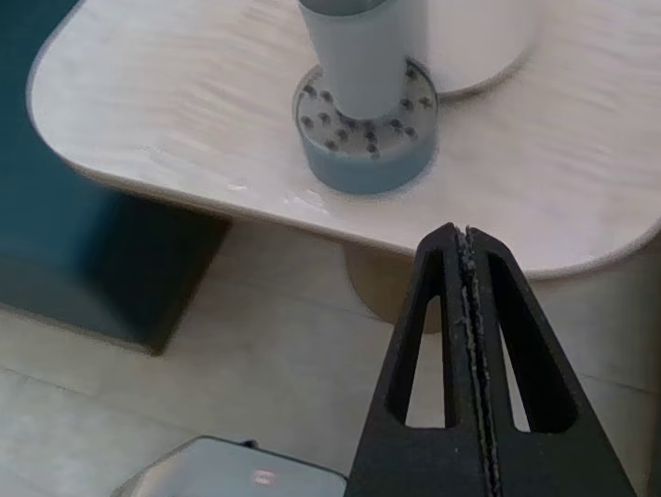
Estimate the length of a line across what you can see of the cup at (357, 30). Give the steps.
Actual size ≈ 6.7 cm
Opposite edges: (309, 34), (404, 28)
Size in pixels = sqrt((404 - 309)^2 + (34 - 28)^2) = 95 px
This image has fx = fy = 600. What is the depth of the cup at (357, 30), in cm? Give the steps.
Distance from the camera = focal length * actual size / size in pixels = 600 * 6.7 / 95 = 42.3 cm
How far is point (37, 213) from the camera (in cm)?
89.0
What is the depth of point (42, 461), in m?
1.217
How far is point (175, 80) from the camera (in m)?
0.594
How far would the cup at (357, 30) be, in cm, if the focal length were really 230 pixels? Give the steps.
Distance from the camera = focal length * actual size / size in pixels = 230 * 6.7 / 95 = 16.2 cm
